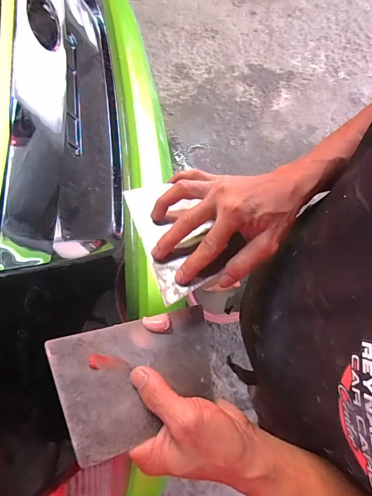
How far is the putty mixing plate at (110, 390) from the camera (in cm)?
28.1
